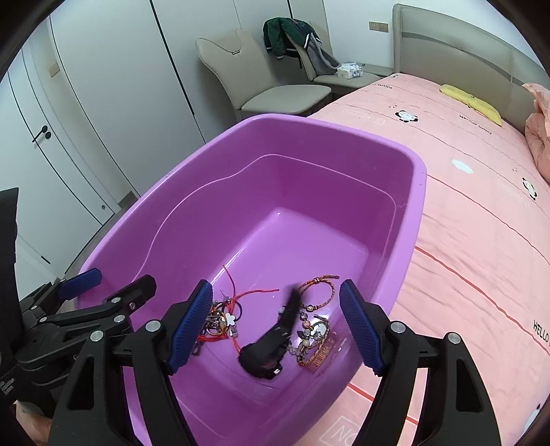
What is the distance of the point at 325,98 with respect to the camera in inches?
34.85

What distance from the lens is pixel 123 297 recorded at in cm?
10.9

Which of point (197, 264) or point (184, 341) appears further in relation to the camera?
point (197, 264)

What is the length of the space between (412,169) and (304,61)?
133.4 cm

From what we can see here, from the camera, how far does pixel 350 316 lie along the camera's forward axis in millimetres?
96

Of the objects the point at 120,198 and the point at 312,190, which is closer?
the point at 312,190

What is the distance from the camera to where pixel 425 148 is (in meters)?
0.466

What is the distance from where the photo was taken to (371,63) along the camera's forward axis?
4.095ft

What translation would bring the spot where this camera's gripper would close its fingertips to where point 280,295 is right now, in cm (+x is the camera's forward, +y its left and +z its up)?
(17.5, -0.4, -5.4)

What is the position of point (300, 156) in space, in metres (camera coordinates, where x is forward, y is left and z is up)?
(0.289, -0.035, 0.113)

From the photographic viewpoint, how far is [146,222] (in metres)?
0.213

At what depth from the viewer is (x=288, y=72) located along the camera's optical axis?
4.110 ft

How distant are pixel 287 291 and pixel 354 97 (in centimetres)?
85.4

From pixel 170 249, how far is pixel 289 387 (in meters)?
0.241

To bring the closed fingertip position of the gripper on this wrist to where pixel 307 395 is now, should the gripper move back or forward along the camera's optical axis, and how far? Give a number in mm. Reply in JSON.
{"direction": "back", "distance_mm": 46}

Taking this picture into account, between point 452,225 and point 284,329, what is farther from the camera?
point 452,225

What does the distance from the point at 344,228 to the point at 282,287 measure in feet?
0.447

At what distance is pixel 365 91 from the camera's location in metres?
0.771

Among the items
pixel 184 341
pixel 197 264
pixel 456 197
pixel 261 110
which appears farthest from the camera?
pixel 261 110

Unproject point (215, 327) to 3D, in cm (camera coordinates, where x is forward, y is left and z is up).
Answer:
(28.5, 9.2, -14.0)

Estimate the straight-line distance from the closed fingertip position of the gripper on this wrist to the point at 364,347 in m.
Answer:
0.066

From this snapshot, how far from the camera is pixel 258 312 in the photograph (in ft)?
0.967

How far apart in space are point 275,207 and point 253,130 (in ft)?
0.509

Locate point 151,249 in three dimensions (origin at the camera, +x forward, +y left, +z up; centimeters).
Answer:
(23.0, 15.5, -1.9)

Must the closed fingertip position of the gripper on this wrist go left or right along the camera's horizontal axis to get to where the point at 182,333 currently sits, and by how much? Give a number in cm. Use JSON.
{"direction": "left", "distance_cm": 4.0}

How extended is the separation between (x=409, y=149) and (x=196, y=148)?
1210 mm

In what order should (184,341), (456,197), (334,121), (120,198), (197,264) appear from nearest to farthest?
(184,341) → (197,264) → (456,197) → (334,121) → (120,198)
